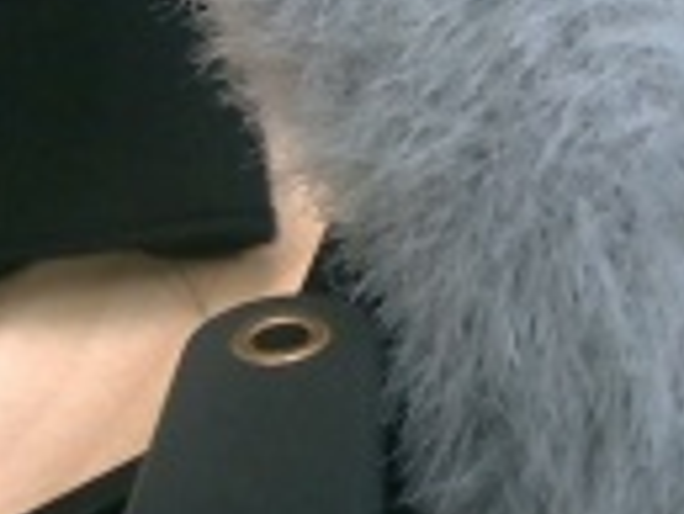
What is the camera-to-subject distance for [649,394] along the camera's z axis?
73 mm

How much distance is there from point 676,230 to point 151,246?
0.164m

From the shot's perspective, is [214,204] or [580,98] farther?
[214,204]

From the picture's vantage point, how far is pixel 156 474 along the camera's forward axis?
2.72 inches

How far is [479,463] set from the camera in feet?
0.257

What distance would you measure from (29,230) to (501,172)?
0.159 meters

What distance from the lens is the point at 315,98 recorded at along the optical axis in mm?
81

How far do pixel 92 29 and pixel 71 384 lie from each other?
0.222 feet

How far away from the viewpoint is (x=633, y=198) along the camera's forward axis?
2.90 inches

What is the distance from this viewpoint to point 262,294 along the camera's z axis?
241 millimetres

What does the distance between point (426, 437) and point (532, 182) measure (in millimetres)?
19

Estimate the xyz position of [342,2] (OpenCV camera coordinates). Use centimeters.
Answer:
(0.0, -1.7, 7.8)

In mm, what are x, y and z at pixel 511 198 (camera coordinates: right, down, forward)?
(11, -4, 76)

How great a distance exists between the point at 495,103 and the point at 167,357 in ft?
0.545

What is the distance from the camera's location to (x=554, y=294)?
75 mm

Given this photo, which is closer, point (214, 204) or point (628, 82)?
point (628, 82)

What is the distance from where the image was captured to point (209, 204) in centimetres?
22.9

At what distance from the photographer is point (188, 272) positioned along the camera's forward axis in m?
0.240

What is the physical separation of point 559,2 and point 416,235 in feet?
0.061

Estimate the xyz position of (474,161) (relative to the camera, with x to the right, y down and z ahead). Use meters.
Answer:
(0.009, -0.006, 0.077)
